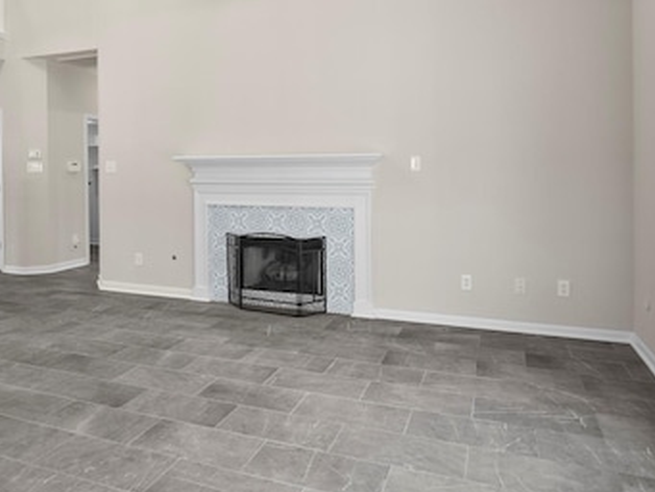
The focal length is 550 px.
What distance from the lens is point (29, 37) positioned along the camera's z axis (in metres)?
6.10

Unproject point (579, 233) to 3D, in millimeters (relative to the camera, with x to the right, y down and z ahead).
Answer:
(1843, -105, 4352)

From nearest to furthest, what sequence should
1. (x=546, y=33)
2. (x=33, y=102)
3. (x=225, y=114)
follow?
(x=546, y=33)
(x=225, y=114)
(x=33, y=102)

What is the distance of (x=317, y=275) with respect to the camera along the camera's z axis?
501 centimetres

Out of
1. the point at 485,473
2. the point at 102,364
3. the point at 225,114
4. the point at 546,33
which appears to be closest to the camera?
the point at 485,473

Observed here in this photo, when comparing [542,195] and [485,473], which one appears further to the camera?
[542,195]

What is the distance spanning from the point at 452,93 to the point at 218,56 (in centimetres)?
224

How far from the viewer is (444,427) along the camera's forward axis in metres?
2.76

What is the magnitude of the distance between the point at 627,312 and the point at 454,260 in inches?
49.0

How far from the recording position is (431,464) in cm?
241

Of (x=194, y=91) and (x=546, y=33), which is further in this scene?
(x=194, y=91)

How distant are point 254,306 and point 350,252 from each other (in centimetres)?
104

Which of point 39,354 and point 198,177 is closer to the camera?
point 39,354

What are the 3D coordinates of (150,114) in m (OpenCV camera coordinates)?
(-1.87, -1.38, 5.49)

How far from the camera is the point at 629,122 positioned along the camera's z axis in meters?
4.18

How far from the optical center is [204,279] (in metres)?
5.38

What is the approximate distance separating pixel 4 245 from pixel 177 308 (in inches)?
128

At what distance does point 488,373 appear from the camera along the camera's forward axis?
356 centimetres

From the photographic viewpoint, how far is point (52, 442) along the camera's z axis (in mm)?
2390

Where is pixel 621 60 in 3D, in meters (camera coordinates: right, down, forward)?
(2.07, -1.34, 4.16)

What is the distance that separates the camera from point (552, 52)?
428cm

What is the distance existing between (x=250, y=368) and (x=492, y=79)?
2.88m

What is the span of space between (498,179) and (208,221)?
2668 mm
